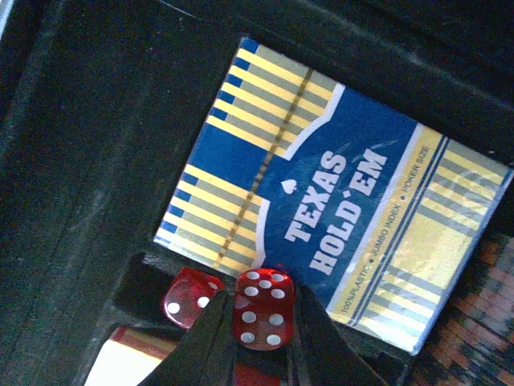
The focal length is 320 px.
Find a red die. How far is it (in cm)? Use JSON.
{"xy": [265, 291], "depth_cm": 8.6}
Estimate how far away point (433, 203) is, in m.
0.094
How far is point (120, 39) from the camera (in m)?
0.099
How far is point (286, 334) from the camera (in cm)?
8.2
